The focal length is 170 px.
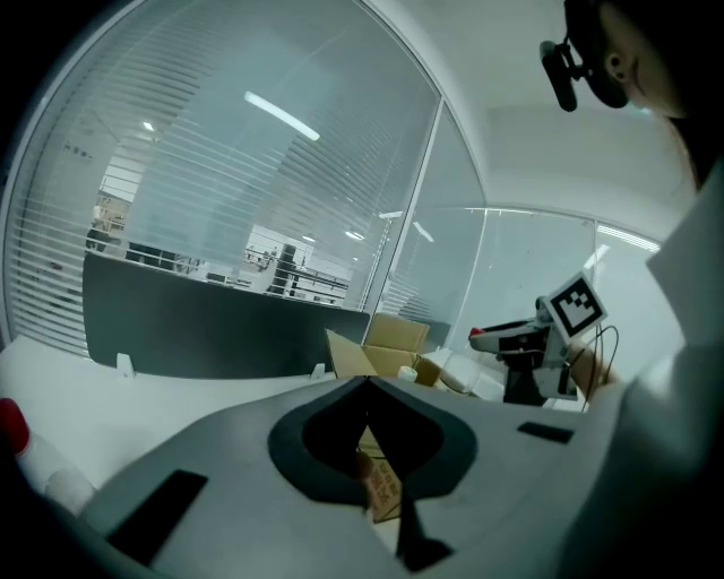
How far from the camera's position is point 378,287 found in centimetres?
69.7

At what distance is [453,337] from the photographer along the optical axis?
1.62 m

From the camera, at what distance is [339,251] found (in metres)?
0.57

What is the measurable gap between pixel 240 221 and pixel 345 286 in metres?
0.40

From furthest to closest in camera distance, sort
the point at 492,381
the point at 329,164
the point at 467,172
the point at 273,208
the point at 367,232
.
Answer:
1. the point at 467,172
2. the point at 492,381
3. the point at 367,232
4. the point at 329,164
5. the point at 273,208

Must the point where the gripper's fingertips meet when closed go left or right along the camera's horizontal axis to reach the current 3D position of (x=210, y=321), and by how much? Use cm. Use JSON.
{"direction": "left", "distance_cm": 34.4}

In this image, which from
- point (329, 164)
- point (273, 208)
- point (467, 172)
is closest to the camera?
point (273, 208)

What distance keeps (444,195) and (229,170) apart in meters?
1.03

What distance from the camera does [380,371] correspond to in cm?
43.5

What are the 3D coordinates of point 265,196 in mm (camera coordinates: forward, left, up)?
(372, 256, 243)

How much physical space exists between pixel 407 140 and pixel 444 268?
2.613 ft

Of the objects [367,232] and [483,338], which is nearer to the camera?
[483,338]

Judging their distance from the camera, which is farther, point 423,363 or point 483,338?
point 423,363

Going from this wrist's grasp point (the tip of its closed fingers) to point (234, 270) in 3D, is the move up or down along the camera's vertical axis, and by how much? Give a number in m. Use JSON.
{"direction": "up", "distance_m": 0.102}

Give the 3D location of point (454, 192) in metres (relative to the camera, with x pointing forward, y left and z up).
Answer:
(0.968, -0.596, 0.647)

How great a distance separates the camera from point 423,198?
0.75 m

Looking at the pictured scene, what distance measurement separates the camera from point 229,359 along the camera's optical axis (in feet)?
1.10

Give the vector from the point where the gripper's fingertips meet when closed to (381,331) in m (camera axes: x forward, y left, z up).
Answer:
(0.309, -0.035, -0.053)

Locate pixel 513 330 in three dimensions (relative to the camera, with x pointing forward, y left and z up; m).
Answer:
(0.189, -0.206, -0.057)

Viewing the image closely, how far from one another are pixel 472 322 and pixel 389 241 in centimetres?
140.3

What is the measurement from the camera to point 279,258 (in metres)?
0.45

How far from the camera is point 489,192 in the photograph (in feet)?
4.68

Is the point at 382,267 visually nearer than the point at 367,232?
No

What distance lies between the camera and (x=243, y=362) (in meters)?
0.36

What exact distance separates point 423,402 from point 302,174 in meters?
0.55

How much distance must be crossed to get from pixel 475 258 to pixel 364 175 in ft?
5.24

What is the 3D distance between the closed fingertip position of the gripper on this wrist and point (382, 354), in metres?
0.34
